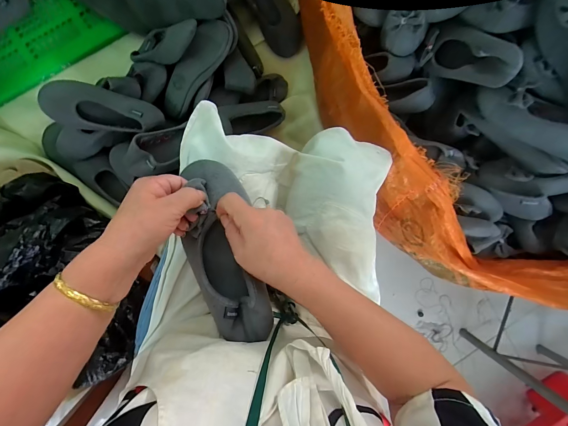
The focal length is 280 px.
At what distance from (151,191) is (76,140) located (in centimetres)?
51.8

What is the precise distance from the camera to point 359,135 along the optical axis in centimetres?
60.0

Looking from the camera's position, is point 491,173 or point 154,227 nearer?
point 154,227

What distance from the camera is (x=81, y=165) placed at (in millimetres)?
670

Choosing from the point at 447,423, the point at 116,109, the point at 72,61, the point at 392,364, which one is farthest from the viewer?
the point at 72,61

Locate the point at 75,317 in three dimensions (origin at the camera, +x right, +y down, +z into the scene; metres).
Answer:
(-0.186, 0.093, 0.247)

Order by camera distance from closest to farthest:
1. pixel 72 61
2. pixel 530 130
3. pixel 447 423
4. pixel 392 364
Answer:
pixel 447 423, pixel 392 364, pixel 530 130, pixel 72 61

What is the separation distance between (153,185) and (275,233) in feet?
0.461

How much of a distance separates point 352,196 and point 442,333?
827 millimetres

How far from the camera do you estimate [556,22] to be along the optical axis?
50.0cm

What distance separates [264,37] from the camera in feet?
2.518

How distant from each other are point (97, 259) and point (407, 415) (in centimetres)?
33.0

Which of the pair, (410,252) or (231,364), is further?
(410,252)

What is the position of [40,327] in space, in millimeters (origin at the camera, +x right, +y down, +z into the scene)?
(-205, 96, 234)

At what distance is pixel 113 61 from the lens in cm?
75.1

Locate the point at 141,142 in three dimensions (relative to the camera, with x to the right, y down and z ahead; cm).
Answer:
(-30.8, -15.2, 60.1)

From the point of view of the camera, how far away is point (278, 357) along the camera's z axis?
0.933ft

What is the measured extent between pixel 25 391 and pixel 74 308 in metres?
0.065

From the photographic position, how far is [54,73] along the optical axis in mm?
734

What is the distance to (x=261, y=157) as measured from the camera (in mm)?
396

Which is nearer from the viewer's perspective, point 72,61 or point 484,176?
point 484,176

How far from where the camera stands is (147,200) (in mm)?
283

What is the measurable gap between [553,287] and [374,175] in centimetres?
52.7
